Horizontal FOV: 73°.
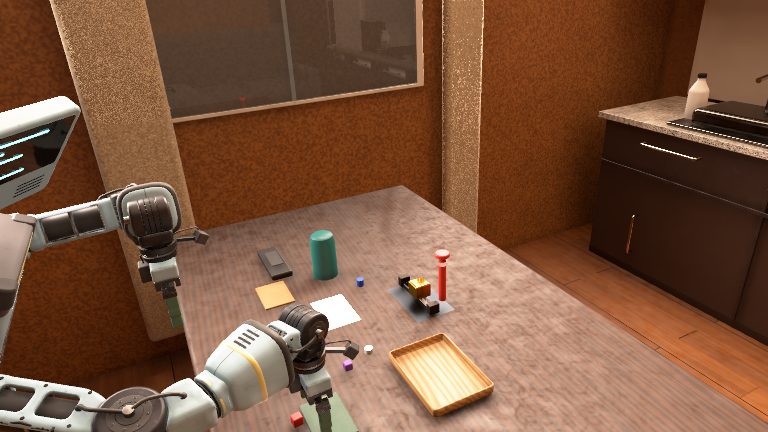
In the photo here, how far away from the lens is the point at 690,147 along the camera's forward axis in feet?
8.292

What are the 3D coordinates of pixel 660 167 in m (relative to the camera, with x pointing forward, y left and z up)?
(2.700, -1.440, 0.253)

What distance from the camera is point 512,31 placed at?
9.144 ft

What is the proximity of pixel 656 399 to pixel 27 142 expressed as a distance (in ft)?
4.354

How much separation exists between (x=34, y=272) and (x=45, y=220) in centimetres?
120.1

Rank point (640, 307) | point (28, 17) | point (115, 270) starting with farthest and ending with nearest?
point (640, 307) → point (115, 270) → point (28, 17)

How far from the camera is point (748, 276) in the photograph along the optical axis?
2415mm

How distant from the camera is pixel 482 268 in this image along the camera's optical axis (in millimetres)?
1666

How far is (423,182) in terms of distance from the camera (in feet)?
9.458

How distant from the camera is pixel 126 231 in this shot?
0.978 meters

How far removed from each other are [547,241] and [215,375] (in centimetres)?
296.1

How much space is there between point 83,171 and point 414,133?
154.3 cm

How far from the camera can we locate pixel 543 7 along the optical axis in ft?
9.254

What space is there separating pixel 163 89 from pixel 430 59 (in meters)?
1.291

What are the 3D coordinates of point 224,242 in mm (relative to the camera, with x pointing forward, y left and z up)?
(1922, 591, -98)

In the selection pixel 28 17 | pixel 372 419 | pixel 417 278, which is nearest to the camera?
pixel 372 419

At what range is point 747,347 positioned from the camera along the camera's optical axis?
2.412 m

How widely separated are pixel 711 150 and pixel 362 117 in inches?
65.45

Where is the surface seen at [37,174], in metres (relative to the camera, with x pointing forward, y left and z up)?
(0.970, 0.648, 0.078)

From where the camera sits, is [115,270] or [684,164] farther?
[684,164]

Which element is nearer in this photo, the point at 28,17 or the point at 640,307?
the point at 28,17

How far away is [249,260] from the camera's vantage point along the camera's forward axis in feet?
5.865

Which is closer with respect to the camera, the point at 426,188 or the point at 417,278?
the point at 417,278
